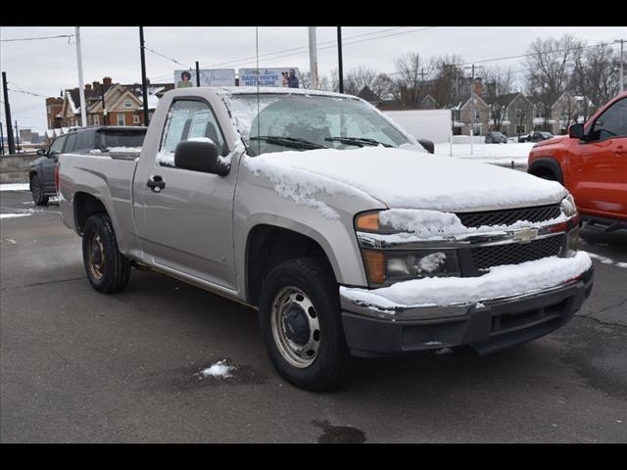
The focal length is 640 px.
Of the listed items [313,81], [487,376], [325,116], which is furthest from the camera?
[313,81]

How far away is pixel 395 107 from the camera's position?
251ft

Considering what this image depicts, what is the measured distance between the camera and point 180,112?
5.12m

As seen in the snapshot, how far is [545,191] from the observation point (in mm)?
3871

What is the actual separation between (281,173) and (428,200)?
3.10 ft

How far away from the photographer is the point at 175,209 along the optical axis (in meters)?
4.78

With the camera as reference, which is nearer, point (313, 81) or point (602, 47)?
point (313, 81)

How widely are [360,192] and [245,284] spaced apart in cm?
118

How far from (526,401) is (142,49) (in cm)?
2538

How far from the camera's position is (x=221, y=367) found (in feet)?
14.2

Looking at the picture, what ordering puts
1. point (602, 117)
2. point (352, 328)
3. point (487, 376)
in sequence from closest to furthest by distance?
1. point (352, 328)
2. point (487, 376)
3. point (602, 117)

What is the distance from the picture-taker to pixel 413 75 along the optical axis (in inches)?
3100

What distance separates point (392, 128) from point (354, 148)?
2.49 feet

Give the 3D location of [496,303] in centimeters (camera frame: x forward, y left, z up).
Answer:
(335, -95, -35)

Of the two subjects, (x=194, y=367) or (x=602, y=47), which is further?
(x=602, y=47)

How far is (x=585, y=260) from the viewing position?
13.0 ft

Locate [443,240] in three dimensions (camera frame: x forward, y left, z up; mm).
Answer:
(3324, -670, -28)

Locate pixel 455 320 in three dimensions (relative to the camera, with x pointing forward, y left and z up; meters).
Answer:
(3.27, -0.72, -0.44)

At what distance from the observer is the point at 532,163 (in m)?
8.59

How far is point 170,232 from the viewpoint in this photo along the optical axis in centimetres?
489

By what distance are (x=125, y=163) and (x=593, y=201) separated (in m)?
5.27

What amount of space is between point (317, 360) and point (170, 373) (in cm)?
113
